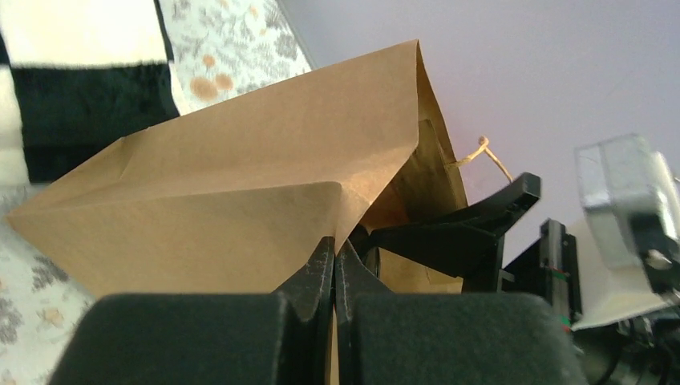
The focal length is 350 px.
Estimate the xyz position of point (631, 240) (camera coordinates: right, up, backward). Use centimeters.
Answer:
(10.4, -1.6, -12.3)

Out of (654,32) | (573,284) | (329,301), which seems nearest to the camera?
(329,301)

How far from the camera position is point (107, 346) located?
0.101ft

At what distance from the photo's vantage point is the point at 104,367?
0.030m

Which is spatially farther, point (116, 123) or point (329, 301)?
point (116, 123)

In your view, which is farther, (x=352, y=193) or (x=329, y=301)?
(x=352, y=193)

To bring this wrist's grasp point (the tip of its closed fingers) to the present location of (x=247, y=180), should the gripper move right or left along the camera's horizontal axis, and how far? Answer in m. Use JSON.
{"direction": "left", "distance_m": 0.043}

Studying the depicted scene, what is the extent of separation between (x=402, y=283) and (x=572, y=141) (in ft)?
1.409

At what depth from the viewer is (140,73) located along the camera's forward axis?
339 millimetres

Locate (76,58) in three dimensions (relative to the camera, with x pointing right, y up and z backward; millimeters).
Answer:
(-224, 116, -287)

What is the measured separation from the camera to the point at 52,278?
0.340m

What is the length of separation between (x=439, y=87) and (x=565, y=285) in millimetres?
534

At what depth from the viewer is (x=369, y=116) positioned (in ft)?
0.547

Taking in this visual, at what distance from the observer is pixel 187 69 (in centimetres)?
50.7

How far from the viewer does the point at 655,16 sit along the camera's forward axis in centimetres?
43.6

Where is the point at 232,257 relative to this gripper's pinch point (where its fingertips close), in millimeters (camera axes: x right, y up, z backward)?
(-54, -13, -27)

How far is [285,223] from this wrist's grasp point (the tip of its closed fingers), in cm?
2.3

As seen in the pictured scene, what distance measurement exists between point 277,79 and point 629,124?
21.96 inches

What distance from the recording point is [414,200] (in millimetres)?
257

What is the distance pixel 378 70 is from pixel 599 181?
0.108 meters

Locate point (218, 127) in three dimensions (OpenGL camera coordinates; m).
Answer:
(-0.080, 0.044, -0.223)

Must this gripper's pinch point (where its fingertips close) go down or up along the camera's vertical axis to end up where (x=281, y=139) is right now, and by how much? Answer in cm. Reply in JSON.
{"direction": "up", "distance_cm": 5.0}

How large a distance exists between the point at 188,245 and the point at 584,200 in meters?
0.187

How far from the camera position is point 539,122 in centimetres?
55.7

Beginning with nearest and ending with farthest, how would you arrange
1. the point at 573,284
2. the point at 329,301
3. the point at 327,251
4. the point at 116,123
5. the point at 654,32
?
the point at 329,301 → the point at 327,251 → the point at 573,284 → the point at 116,123 → the point at 654,32

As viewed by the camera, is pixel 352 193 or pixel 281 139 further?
pixel 281 139

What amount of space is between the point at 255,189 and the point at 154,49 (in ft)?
0.980
